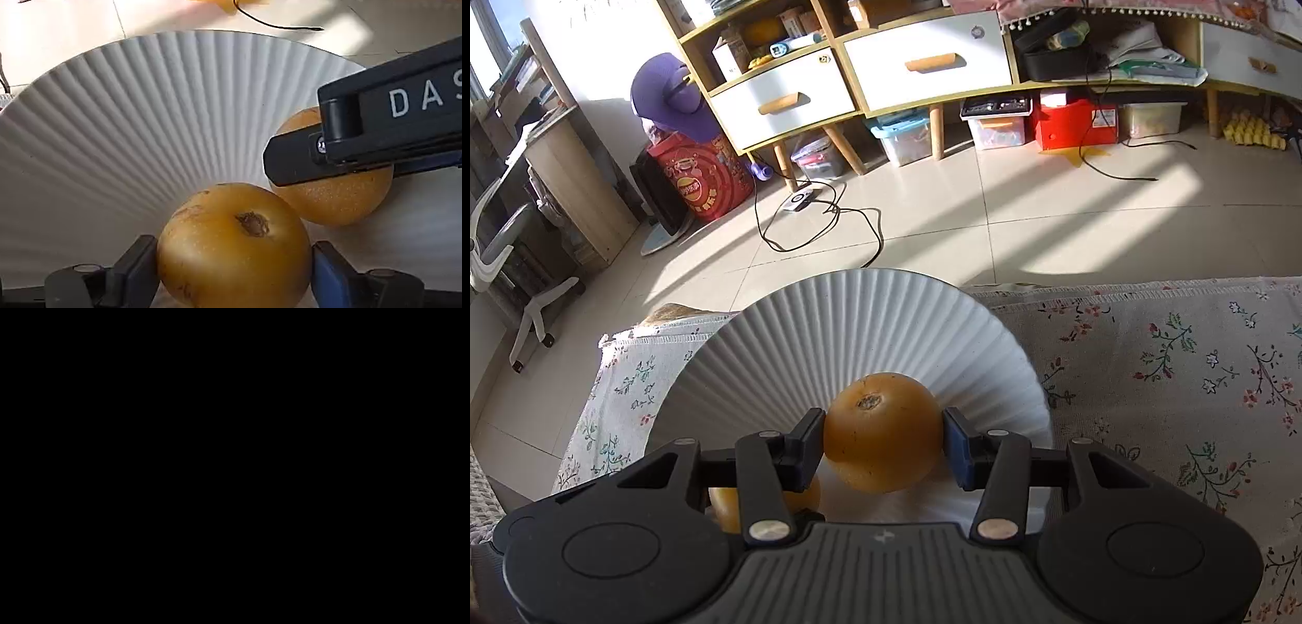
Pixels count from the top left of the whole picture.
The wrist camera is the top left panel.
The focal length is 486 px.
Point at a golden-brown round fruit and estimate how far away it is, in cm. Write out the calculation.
Position in the image: (234, 245)
Edges: (178, 208), (298, 303)
Apparent span = √((298 − 178)² + (303 − 208)²) = 153 px
Real span ≈ 4.5 cm
Depth = focal length × real span ÷ apparent span = 486 × 4.5 ÷ 153 = 14.3 cm
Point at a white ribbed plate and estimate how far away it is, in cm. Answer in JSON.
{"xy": [94, 135], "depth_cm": 19.1}
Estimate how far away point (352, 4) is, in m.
1.161
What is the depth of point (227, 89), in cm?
22.8
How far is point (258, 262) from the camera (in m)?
0.129
